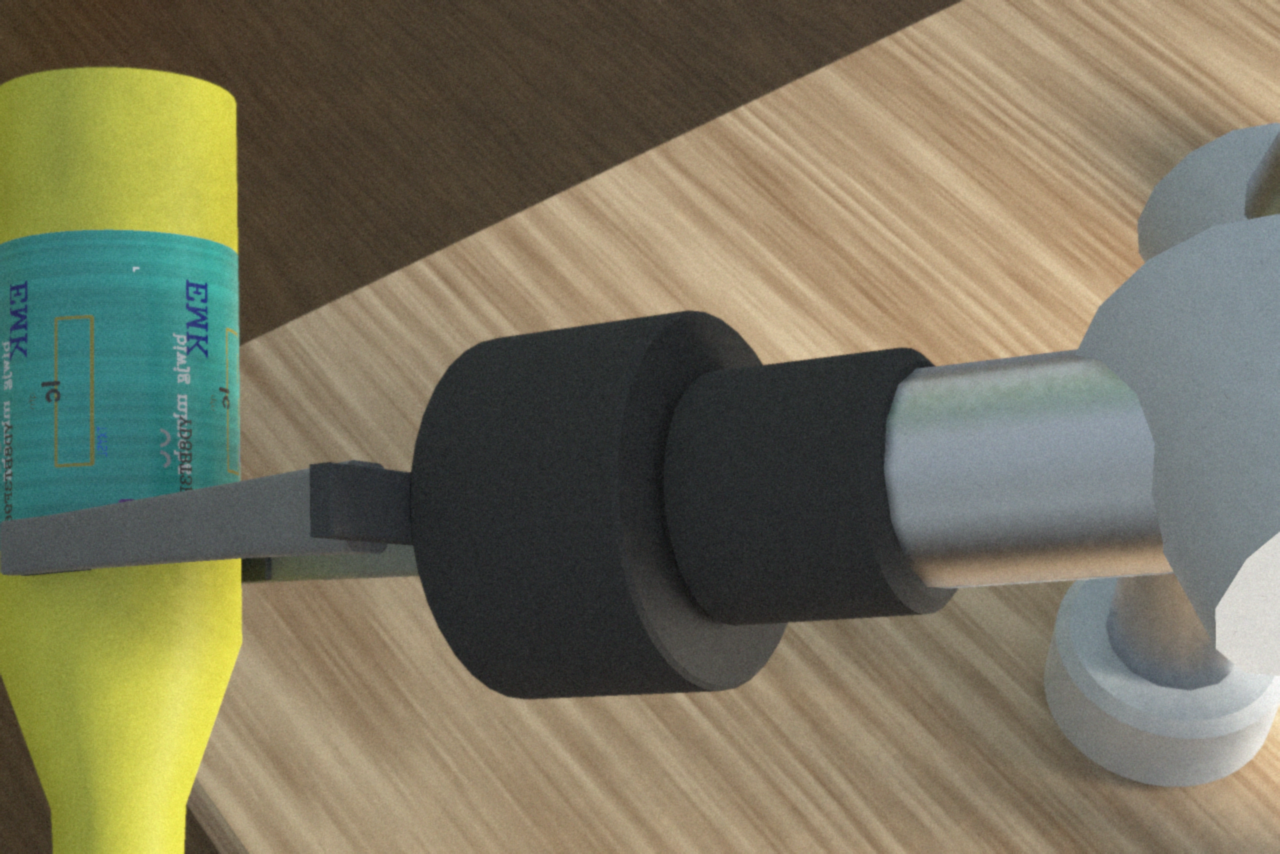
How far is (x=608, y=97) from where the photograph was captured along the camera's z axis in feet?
6.874

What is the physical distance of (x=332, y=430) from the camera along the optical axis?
823 mm

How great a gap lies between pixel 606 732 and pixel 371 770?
77 mm

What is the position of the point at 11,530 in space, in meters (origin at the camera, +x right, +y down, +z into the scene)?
(-0.146, 0.024, 0.523)

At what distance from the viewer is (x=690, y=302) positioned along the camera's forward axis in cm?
86.8

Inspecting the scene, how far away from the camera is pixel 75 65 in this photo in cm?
212.2

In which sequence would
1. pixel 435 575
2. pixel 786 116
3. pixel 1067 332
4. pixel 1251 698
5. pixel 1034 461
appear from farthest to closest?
pixel 786 116 → pixel 1067 332 → pixel 1251 698 → pixel 435 575 → pixel 1034 461

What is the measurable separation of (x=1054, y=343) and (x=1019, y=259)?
47mm

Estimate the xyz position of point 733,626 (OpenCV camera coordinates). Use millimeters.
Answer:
(20, 42, 469)

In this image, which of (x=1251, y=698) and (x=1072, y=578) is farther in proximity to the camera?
(x=1251, y=698)

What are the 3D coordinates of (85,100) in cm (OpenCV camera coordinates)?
(-13.3, -7.9, 54.1)

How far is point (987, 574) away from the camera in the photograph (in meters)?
0.427

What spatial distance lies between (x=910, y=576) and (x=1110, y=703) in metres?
0.295

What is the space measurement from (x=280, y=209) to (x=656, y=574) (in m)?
1.593

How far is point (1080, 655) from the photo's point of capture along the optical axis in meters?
0.713

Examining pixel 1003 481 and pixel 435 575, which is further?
pixel 435 575

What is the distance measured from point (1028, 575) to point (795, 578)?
1.77 inches

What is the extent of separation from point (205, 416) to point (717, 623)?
152mm

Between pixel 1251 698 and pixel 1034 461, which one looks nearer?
pixel 1034 461

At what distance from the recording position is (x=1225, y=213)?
587 mm

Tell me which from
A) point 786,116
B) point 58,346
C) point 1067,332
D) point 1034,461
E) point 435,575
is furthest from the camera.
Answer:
point 786,116

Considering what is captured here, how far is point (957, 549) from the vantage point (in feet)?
1.388

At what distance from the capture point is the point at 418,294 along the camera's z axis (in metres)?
0.870
